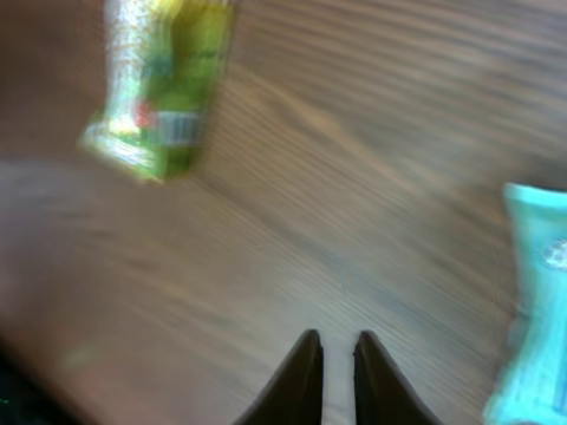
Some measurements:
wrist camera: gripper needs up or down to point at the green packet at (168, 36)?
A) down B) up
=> B) up
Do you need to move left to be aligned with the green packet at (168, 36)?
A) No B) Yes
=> B) Yes
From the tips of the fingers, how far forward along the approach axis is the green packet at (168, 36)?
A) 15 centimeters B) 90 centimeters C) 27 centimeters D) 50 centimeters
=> A) 15 centimeters
